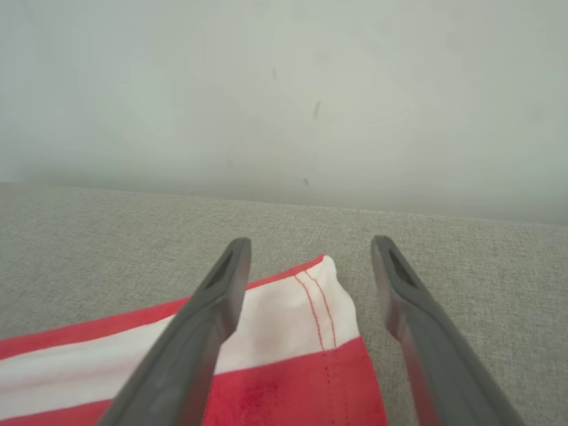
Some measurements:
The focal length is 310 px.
Let me know the depth of the spot at 395,380. Tell me briefly.
Answer: Looks like 10.6 cm.
How far does the spot at 505,21 lie from the point of view of this shot? Answer in a sentence.
Answer: The camera is 19.9 cm from the spot at 505,21.
Distance from the spot at 505,21 to the spot at 464,7? Answer in a sentence.
Answer: They're about 3.0 cm apart.
From where this photo was taken, how far away is the spot at 512,337? Tell me briefly.
Answer: About 10.7 cm.
Along the viewing direction, how far away is the spot at 238,71? Tell me briefly.
Answer: About 30.3 cm from the camera.
Which one is more in the foreground, the spot at 464,7 or the spot at 559,319? Answer in a sentence.
Answer: That's the spot at 559,319.
Using depth, how far is the spot at 238,71 from the spot at 395,380? Tell me briefly.
Answer: Approximately 28.9 cm.
Measure the straight-line distance from the spot at 158,50 to the spot at 512,337. Answer in a sentence.
Answer: The distance is about 36.2 cm.
